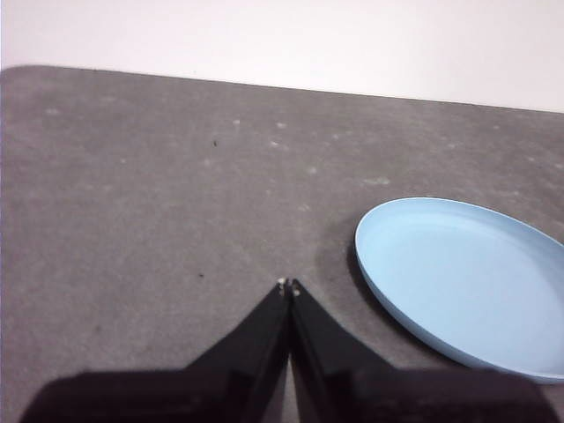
<question>After a 8 cm push forward along its pointing axis, is the end effector still shy of the plate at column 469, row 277?</question>
<answer>Yes.</answer>
<question>sideways offset the plate vs gripper
A rough figure will do. Use a full sentence.</question>
<answer>To be in line with the plate, the fingertips should slide 15 cm to the right.</answer>
